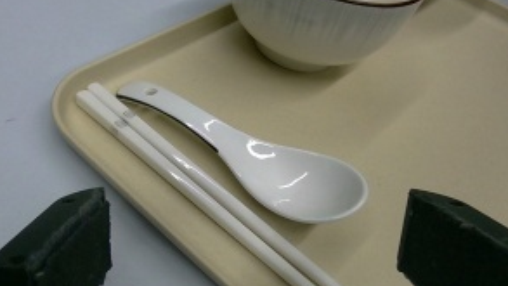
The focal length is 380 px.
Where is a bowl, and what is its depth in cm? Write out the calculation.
Position in the image: (319, 21)
Endpoints: (241, 24), (403, 24)
Apparent size = 403 - 241 = 162 px
Actual size: about 9.0 cm
Distance from the camera = focal length * actual size / apparent size = 380 * 9.0 / 162 = 21.1 cm
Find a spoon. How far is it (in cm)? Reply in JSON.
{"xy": [302, 182], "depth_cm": 17.8}
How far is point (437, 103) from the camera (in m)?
0.252
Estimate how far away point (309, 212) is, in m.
0.169
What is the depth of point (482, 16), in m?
0.340
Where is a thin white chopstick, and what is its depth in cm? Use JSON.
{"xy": [96, 108], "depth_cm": 19.1}
